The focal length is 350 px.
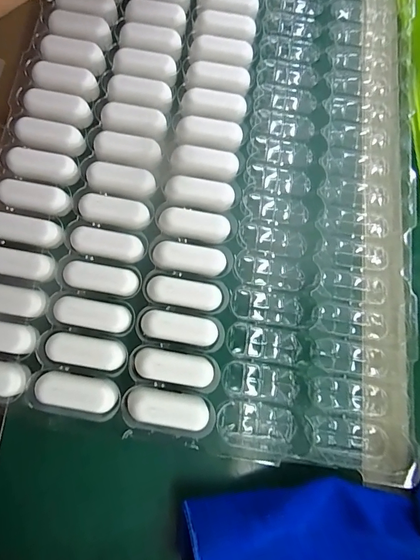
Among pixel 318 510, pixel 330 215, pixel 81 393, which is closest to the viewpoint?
pixel 81 393

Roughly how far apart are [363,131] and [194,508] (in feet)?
1.23

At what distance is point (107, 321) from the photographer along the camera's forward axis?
286 millimetres

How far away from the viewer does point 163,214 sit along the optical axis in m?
0.31

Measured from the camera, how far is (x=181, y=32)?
32.5 centimetres

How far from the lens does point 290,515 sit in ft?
1.00

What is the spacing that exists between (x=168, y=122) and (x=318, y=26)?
0.22 metres

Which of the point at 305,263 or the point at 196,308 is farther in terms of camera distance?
the point at 305,263

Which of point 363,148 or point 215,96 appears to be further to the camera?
point 363,148

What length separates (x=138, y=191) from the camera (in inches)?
11.85

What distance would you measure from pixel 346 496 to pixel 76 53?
44.4 cm

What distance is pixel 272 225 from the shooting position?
342mm

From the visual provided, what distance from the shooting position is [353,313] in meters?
0.35

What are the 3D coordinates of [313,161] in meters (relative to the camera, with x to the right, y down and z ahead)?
(0.101, -0.124, 0.357)

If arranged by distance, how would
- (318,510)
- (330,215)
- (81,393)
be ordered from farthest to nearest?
(330,215) > (318,510) > (81,393)

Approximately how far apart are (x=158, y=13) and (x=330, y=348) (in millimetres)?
367

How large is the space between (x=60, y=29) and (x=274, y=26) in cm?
23.0

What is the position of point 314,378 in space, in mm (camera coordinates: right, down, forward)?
(86, 79, 338)

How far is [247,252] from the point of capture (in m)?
0.34

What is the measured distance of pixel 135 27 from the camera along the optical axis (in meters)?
0.31

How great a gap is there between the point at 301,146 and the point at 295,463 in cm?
29.0

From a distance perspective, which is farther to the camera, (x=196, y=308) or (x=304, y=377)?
(x=304, y=377)

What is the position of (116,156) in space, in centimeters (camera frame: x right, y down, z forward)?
(-8.9, -11.9, 30.4)
